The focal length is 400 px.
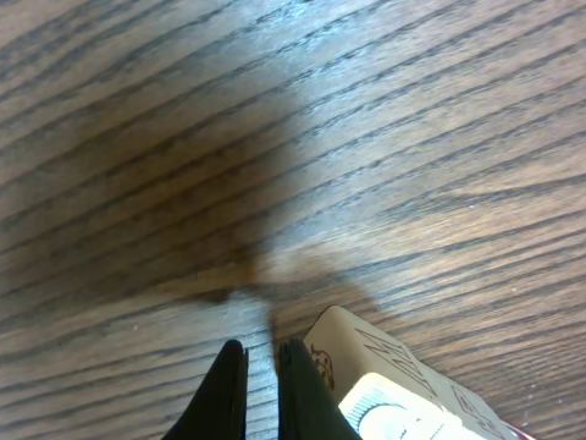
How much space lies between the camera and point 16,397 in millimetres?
107

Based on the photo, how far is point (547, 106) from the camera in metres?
0.108

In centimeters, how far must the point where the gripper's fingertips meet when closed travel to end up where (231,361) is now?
1.6

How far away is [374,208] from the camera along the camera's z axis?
10.8 cm

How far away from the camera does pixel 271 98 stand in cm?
9.6

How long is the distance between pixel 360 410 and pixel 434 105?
0.074 meters

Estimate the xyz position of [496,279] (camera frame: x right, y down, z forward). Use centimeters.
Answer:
(5.8, 1.7, 11.9)

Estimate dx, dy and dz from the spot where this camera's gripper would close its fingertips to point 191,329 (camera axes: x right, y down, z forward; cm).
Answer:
(-1.9, -0.3, 1.5)

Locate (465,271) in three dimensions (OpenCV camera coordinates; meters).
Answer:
(0.049, 0.015, 0.117)

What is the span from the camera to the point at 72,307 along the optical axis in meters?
0.102

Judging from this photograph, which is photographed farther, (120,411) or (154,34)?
(120,411)

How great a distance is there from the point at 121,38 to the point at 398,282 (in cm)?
9.5

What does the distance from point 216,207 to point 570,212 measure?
98 millimetres

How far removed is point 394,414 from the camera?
0.087 meters

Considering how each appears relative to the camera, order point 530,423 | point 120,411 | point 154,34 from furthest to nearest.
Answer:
1. point 530,423
2. point 120,411
3. point 154,34

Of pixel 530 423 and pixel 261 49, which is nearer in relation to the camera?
pixel 261 49

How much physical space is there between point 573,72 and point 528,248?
4.7 cm

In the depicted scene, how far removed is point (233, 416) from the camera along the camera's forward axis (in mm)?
66

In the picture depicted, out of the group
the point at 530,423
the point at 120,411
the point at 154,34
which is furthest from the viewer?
the point at 530,423

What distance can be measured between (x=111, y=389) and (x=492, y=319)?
114 mm

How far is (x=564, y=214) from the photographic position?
117 mm

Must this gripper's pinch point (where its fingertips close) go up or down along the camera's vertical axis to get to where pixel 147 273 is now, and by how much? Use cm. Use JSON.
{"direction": "up", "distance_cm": 2.0}

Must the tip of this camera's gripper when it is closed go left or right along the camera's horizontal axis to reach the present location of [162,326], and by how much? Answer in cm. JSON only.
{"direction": "left", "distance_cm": 2.7}

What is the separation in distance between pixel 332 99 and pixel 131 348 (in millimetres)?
87

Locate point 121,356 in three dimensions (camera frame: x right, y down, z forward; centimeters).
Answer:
(-4.9, 3.9, 10.8)

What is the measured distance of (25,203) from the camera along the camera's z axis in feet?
0.307

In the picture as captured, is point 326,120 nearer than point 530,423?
Yes
